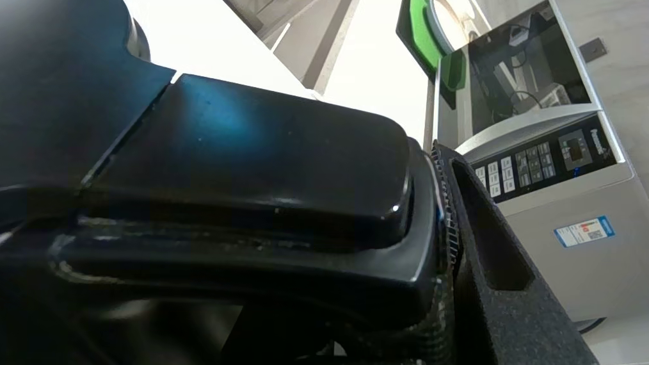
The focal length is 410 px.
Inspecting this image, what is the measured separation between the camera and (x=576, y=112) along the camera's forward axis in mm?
523

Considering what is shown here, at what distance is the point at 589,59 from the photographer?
110.7cm

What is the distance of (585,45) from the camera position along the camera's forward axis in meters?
1.145

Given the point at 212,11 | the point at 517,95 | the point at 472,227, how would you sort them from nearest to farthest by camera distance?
the point at 472,227 < the point at 212,11 < the point at 517,95

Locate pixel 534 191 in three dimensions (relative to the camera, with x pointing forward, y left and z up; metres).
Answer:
(0.509, -0.268, -0.011)

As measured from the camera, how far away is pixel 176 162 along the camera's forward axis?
6.4cm

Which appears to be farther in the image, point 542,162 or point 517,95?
point 517,95

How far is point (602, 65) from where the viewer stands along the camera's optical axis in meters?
1.065

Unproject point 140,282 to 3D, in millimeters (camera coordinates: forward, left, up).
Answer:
(59, 25, -14)

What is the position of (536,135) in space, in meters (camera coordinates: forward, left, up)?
(0.558, -0.299, 0.066)

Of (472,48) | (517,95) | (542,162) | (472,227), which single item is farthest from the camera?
(472,48)

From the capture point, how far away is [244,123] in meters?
0.073

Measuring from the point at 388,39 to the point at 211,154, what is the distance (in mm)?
826

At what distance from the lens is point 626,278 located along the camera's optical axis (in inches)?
22.95

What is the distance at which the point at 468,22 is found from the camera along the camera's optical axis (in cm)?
124.2

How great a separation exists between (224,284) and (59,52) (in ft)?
0.166

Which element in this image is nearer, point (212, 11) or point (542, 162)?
point (212, 11)

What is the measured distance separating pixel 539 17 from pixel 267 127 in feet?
2.789

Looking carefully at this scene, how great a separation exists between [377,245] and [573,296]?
72.2cm

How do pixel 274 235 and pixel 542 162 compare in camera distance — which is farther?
pixel 542 162

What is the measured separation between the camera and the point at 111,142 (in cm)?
6.4

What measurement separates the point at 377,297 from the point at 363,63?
0.685 m
